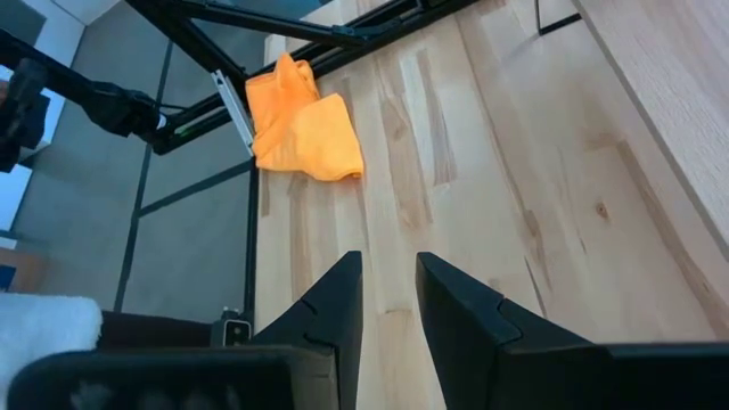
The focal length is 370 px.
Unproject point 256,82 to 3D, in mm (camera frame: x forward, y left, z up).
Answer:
(592, 170, 196)

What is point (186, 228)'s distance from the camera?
2.009 metres

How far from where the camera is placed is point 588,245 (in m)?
0.366

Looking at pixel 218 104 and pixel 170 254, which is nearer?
pixel 218 104

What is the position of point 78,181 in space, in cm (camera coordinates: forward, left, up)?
(280.6, 218.2, 17.8)

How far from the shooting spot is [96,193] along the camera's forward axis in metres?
2.619

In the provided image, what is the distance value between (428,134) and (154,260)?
6.584ft

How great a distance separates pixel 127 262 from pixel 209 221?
646mm

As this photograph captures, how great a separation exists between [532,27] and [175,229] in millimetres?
2038

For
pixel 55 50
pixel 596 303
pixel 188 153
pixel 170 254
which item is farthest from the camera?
pixel 55 50

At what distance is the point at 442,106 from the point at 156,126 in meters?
0.577

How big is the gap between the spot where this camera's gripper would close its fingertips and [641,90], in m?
0.257

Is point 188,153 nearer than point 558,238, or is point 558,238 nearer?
point 558,238

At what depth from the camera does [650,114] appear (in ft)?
0.818

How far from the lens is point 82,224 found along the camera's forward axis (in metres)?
2.532

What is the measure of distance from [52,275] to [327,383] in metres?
3.229

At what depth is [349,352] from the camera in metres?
0.072

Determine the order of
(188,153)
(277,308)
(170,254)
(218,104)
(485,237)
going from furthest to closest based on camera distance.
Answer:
(188,153), (170,254), (218,104), (277,308), (485,237)

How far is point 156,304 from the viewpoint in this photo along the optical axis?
1885 mm

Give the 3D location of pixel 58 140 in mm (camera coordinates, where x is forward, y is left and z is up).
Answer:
(3273, 2719, 574)

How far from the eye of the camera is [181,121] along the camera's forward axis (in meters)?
0.773

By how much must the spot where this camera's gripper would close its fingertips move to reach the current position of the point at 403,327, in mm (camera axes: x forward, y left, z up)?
(309, -35, -120)

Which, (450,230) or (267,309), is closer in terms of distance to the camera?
(450,230)

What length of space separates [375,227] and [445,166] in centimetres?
11.9

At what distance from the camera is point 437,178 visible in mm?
471

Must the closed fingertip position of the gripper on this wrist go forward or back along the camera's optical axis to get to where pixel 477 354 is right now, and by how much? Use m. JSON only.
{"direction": "back", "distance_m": 0.041}

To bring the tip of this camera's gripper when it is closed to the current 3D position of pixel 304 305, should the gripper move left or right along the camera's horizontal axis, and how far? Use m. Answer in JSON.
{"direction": "left", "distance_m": 0.022}
